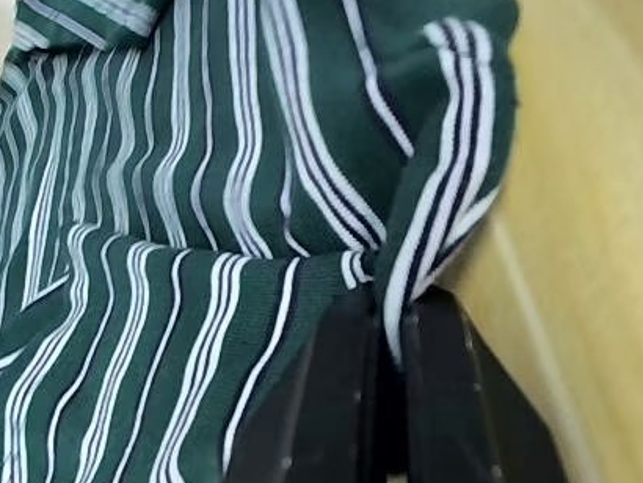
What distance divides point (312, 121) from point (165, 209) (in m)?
0.07

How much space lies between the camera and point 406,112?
0.343ft

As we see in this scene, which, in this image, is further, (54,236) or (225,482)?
(54,236)

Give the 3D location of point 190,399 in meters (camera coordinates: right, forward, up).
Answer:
(-0.034, 0.131, -0.041)

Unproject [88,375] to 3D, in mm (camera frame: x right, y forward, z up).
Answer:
(-75, 167, -44)

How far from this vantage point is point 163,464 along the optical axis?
13.2 cm

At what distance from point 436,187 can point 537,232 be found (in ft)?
0.07

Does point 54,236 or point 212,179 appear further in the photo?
point 54,236

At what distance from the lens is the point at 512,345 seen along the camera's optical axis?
8.5 centimetres

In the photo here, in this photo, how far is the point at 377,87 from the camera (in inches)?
4.39

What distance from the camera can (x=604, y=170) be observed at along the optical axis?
80 mm

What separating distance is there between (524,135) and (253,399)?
8.4 centimetres

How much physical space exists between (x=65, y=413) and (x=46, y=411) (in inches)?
0.44

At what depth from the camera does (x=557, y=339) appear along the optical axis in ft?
0.26

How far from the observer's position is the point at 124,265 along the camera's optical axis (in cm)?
17.0

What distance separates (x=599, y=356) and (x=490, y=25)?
0.07m

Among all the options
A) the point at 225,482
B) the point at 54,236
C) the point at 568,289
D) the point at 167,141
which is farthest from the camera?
the point at 54,236

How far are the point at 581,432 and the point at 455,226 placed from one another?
4.1cm

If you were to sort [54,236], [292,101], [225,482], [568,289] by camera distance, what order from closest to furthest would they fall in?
[225,482] → [568,289] → [292,101] → [54,236]

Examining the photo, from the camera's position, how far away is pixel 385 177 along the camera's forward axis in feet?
0.35

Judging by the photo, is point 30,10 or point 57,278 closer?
point 57,278

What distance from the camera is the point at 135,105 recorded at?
0.21 m

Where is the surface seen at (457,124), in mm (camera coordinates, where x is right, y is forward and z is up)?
(27, 92, 23)
